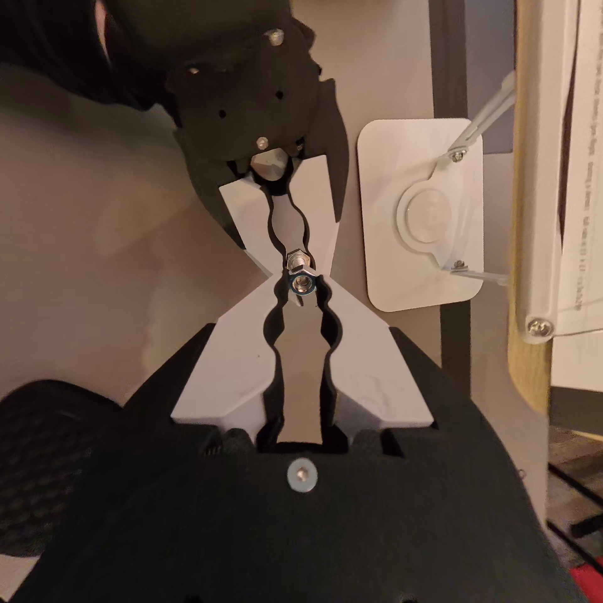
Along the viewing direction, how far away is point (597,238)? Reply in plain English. The camera is separated from point (597,238) by 144 mm.
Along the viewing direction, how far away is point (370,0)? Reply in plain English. The camera is separated from point (370,0) by 280 mm.
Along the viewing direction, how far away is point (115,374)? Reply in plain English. The camera is separated from point (115,374) by 276 mm.
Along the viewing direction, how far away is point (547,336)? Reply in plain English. The camera is separated from point (547,336) by 152 mm.
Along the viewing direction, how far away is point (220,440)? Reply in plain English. The camera is separated from point (220,440) by 63 mm.
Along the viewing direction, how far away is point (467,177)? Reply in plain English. The camera is separated from point (467,177) by 321 mm.
